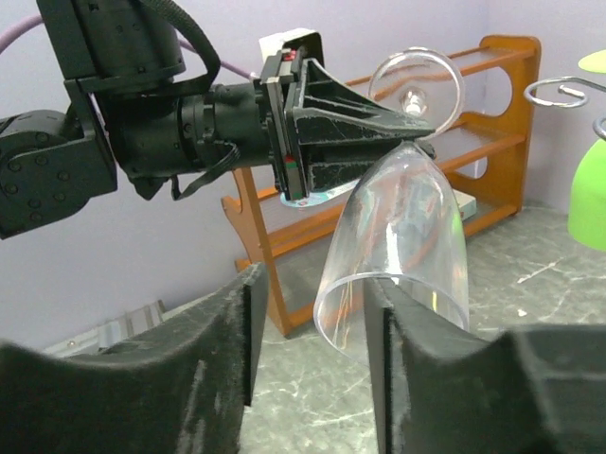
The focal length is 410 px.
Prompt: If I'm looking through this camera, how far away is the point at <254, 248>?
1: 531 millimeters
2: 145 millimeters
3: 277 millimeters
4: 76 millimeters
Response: 1

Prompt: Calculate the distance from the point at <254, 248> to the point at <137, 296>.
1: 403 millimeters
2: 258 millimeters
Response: 2

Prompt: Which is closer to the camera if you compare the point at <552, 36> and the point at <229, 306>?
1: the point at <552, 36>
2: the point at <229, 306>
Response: 2

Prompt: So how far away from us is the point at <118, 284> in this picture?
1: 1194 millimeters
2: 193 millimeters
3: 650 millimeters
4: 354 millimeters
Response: 3

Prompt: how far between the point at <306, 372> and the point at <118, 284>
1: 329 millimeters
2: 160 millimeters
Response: 1

